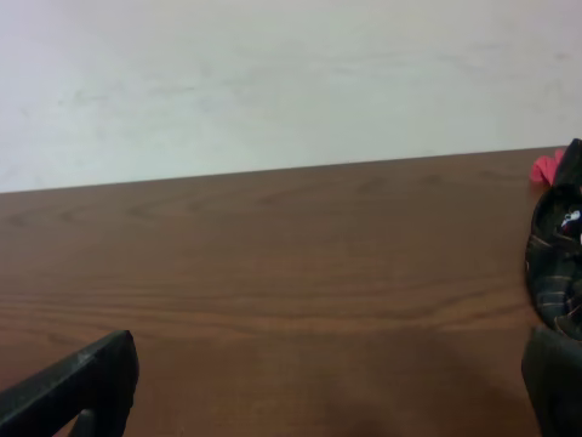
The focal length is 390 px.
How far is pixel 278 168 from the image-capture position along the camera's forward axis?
0.62 meters

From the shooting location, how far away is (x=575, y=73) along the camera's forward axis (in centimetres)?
49.1

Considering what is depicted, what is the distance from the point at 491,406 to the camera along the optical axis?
0.798ft

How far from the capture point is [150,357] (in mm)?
335

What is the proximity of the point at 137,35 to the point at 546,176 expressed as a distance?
0.56m

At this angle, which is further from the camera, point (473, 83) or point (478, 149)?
point (478, 149)

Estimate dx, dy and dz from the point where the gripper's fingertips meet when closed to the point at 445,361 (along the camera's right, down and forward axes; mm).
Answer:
(105, 70, 184)

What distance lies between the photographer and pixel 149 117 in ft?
2.01

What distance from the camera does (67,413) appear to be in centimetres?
7.7

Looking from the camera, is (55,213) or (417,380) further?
(55,213)

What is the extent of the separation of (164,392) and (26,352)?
0.15m

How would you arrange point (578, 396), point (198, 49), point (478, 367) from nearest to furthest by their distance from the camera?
point (578, 396) < point (478, 367) < point (198, 49)

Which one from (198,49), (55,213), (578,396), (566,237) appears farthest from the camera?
(55,213)

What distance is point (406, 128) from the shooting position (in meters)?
0.56

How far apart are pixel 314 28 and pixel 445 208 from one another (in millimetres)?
286

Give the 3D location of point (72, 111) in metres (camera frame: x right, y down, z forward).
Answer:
(-0.332, -0.164, 0.629)

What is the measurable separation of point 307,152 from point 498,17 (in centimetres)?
31.0

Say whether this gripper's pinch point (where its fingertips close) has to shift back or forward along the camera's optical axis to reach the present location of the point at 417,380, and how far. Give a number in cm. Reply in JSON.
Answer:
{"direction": "forward", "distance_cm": 17.5}

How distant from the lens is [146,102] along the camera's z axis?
60.1cm

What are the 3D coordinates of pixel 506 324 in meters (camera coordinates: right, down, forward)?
(0.170, 0.084, 0.295)

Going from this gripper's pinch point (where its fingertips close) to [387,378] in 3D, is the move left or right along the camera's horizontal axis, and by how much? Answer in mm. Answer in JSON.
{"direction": "right", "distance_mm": 61}

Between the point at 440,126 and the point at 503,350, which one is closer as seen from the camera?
the point at 503,350

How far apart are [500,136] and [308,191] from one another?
0.948 ft

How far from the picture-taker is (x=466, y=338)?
291 mm

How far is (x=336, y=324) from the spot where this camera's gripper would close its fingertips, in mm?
242

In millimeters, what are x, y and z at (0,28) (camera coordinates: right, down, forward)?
(-402, -265, 582)

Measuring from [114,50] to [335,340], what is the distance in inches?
19.84
